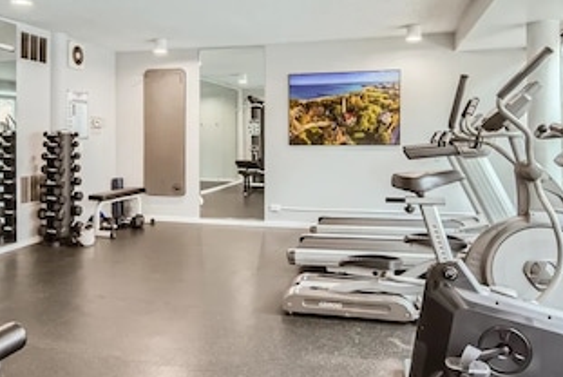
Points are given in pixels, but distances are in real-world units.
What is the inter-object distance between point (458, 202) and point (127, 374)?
5123 millimetres

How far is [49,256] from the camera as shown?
5380 millimetres

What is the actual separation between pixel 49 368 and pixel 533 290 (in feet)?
8.80

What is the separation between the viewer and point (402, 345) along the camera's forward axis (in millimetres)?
3472

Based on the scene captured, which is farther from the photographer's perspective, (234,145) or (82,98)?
(234,145)

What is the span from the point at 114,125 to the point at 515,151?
5852 millimetres

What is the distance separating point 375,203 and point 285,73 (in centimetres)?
206

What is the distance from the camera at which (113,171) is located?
25.2 ft

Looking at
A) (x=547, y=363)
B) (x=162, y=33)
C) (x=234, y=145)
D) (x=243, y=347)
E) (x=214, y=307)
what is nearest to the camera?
(x=547, y=363)

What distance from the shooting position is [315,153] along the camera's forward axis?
7143mm

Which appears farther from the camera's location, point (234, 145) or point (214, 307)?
point (234, 145)

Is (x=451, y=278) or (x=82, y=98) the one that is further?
(x=82, y=98)

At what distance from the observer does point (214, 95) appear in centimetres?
1201

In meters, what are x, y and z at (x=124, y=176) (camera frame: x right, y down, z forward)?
(-2.37, -0.19, 7.77)

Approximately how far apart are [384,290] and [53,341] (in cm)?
232

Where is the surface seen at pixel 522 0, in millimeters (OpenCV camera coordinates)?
(1795, -1433, 4108)

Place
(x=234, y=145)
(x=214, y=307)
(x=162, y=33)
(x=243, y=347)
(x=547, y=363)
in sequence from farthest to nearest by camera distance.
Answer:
(x=234, y=145) → (x=162, y=33) → (x=214, y=307) → (x=243, y=347) → (x=547, y=363)

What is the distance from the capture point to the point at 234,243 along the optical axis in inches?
243

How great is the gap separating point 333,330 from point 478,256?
102cm

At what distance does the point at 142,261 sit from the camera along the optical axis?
17.2 feet

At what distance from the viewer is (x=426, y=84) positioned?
6.85m

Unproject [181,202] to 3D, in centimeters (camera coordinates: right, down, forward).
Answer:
(-147, 17, 769)

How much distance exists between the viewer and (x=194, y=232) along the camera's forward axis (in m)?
6.76
